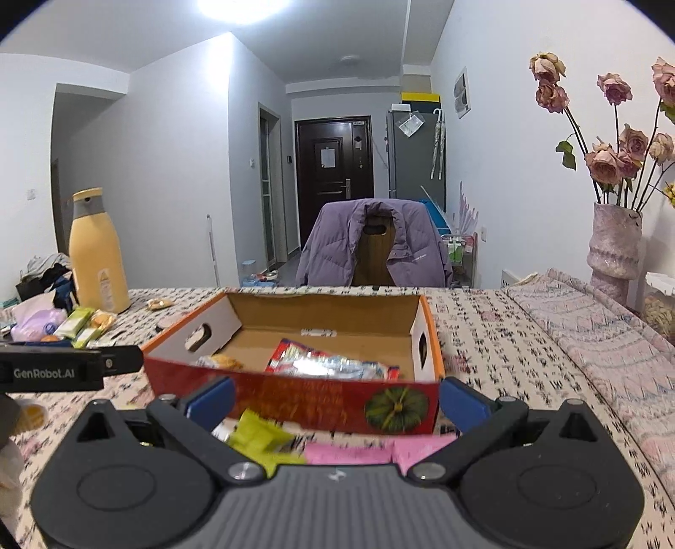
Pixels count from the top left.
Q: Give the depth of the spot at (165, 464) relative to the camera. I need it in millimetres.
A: 51 millimetres.
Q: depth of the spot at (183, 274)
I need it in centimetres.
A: 292.6 centimetres.
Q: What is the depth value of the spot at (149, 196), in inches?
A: 104.6 inches.
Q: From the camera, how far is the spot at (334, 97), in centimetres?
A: 396.9 centimetres.
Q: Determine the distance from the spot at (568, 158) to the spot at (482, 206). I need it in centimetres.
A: 139.7 centimetres.
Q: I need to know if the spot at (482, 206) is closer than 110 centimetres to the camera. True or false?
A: False.
